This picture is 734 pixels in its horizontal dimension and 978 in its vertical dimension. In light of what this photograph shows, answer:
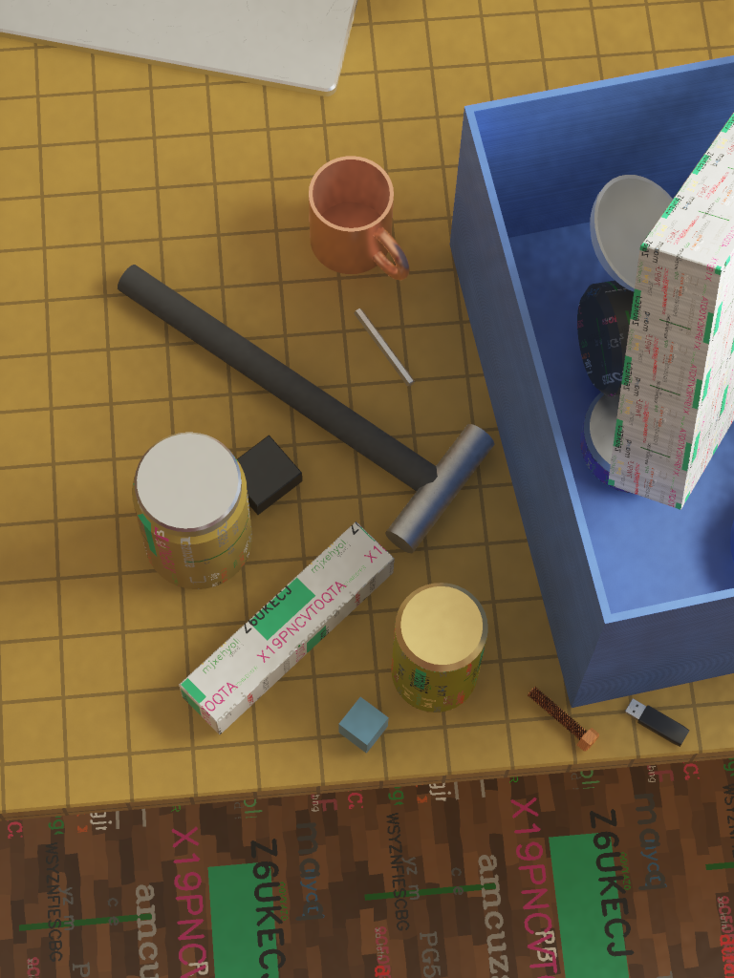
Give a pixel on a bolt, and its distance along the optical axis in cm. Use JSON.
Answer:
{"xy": [565, 720], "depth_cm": 161.3}

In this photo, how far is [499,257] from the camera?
154.0cm

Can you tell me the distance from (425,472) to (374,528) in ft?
0.197

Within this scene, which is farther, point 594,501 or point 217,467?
point 594,501

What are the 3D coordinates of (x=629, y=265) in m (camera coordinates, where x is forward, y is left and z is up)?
(1.627, -0.198, 0.170)

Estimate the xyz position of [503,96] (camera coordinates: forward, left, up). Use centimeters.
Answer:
(181.2, -11.5, 33.0)

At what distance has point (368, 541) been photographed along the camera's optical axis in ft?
5.360

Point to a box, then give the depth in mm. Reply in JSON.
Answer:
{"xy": [287, 627], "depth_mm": 1609}

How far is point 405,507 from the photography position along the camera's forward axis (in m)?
1.661

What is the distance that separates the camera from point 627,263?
5.337 feet

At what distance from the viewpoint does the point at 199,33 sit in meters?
1.816

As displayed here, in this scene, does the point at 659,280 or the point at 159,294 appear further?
the point at 159,294

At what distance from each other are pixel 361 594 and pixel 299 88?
45.2 centimetres

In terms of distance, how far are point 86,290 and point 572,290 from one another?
1.295ft

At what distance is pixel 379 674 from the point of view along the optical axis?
163.5 centimetres

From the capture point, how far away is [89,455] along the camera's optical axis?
5.559 ft

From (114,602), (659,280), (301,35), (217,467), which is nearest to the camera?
(659,280)

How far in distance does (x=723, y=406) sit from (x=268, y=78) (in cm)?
54.7

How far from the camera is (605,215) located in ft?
5.332
